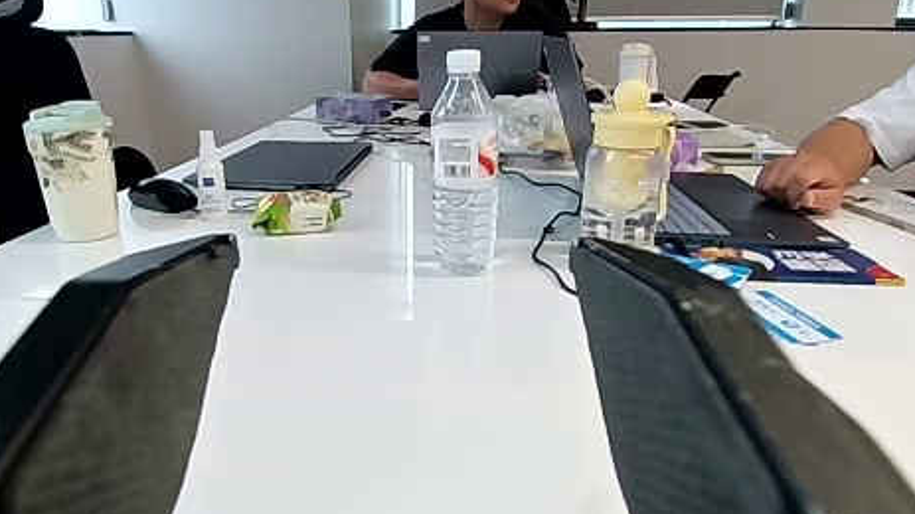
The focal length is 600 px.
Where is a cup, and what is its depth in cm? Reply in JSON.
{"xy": [68, 135], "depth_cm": 66.0}
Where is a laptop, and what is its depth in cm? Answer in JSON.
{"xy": [714, 208], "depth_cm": 79.7}
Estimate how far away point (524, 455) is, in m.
0.36
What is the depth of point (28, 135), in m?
0.66
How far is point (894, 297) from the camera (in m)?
0.56
